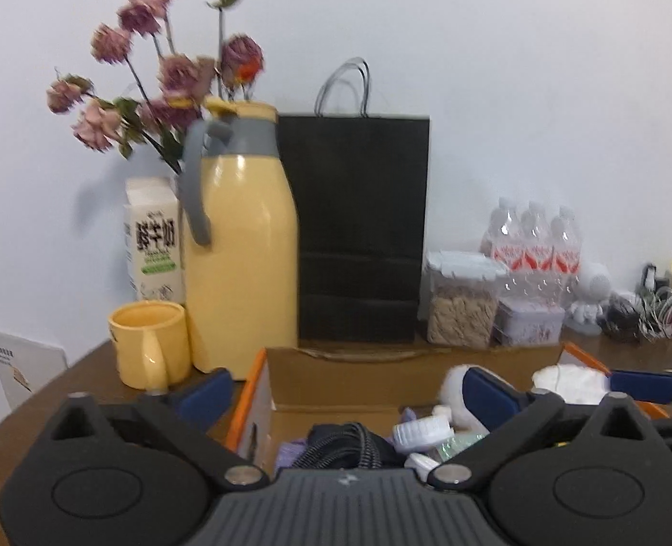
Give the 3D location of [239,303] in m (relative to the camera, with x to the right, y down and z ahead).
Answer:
(-0.105, 0.033, 0.379)

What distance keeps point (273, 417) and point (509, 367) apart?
0.24 meters

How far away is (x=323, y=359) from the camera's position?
0.33m

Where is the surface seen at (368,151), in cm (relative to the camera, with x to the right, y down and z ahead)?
(4.4, -16.9, 47.7)

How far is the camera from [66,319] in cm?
68.7

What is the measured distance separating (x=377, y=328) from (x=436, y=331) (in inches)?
3.47

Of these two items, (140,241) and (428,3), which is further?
(428,3)

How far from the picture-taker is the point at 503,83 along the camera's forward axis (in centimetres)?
53.3

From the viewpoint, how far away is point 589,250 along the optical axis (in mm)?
589

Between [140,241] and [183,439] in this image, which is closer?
[183,439]

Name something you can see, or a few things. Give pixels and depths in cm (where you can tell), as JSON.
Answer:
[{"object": "carton", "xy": [155, 245], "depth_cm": 45.4}, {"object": "yellow jug", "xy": [241, 250], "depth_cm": 36.9}, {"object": "black ribbed cord", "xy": [347, 442]}, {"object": "small white bottle", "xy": [419, 430], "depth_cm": 20.9}, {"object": "yellow mug", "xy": [148, 343], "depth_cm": 31.9}, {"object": "black paper bag", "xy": [361, 231], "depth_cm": 49.9}]

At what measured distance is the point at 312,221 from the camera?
0.51m

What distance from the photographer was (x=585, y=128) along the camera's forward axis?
21.10 inches

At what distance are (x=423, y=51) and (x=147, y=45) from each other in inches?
21.23

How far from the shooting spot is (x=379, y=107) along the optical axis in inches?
22.09

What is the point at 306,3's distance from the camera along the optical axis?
519 millimetres

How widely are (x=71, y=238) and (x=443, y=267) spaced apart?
762mm

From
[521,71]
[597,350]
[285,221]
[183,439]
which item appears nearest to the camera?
[183,439]
